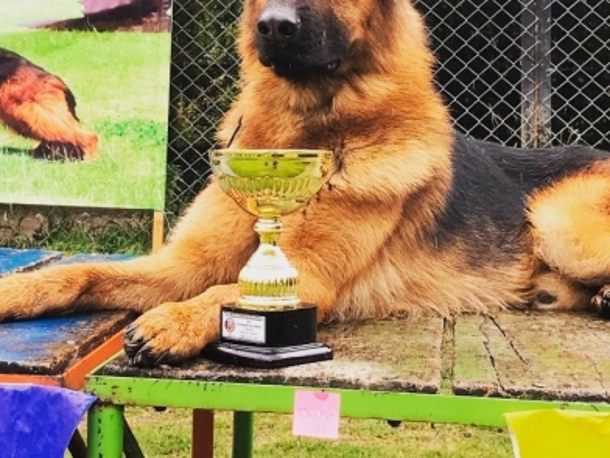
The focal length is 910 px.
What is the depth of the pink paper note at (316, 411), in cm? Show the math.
Endpoints: (316, 391), (317, 438)
Actual span ≈ 8.3 cm
Span in the image = √((317 - 316)² + (438 - 391)²) = 47 px
Depth = focal length × actual span / span in the image = 910 × 8.3 / 47 = 160.7 cm
